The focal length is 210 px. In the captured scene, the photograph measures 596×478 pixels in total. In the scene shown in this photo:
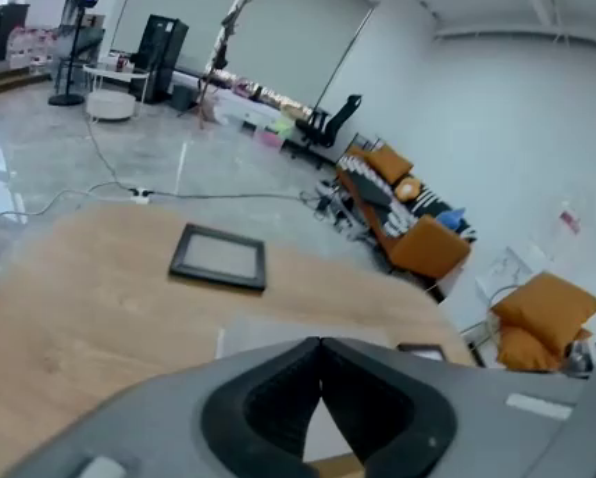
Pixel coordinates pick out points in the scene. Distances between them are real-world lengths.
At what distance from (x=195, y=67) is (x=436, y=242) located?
3884 millimetres

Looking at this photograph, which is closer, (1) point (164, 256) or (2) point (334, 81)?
(1) point (164, 256)

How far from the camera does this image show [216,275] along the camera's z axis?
0.309 m

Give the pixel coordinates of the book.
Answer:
[253, 336]

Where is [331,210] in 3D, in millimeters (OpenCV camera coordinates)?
(283, -245, 1782)

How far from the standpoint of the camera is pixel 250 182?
1.683m

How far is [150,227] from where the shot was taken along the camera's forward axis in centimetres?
33.1

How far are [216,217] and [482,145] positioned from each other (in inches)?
89.24

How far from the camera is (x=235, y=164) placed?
183.2cm

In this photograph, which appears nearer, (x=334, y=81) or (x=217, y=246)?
(x=217, y=246)

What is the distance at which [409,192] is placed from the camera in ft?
6.495

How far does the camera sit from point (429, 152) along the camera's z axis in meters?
2.030

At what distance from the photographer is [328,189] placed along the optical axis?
194.2cm

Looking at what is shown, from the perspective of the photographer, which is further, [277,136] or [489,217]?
[277,136]

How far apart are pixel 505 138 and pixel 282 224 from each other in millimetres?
1999

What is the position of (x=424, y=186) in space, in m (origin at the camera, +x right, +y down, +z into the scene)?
(1.301, -0.551, 1.934)

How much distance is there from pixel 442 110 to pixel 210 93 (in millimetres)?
3030

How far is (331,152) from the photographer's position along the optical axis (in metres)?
3.373
